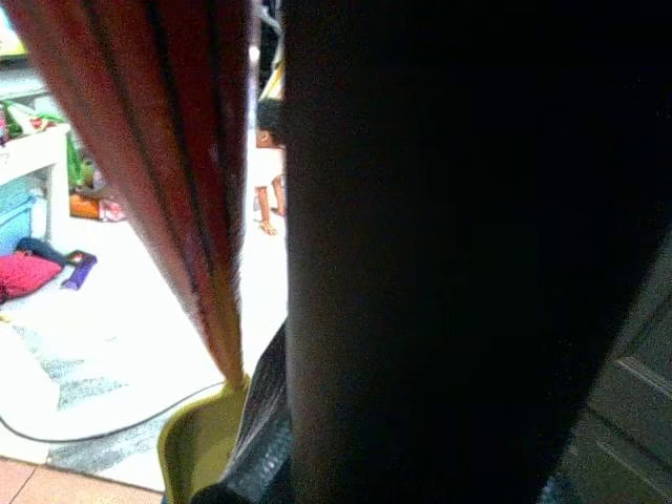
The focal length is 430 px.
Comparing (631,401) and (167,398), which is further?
(167,398)

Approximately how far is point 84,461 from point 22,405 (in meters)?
0.193

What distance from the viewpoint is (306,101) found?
5.7cm

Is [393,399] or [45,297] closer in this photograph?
[393,399]

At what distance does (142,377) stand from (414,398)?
1.100 meters

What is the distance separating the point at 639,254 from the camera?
56 millimetres

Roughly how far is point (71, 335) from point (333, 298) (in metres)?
1.216

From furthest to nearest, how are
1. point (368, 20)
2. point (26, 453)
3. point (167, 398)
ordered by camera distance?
point (167, 398)
point (26, 453)
point (368, 20)

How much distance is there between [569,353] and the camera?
0.060m

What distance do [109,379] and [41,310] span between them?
0.302m

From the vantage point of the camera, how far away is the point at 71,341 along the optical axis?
3.436 ft

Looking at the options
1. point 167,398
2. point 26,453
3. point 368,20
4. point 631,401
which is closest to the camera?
point 368,20

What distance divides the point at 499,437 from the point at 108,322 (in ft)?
4.091

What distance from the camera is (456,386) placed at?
0.203 feet

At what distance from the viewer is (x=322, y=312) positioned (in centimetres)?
6.5

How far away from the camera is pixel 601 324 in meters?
0.060

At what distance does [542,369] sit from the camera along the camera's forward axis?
0.061 metres

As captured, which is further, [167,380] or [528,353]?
[167,380]

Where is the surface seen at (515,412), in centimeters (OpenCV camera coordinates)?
(2.6, 2.4, 6.3)

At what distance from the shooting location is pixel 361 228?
0.058 meters

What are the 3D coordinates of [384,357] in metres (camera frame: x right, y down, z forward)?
(0.007, 0.016, 0.063)

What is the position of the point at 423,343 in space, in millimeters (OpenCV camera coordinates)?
(12, 14, 61)

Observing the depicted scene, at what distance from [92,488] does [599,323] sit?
39.08 inches
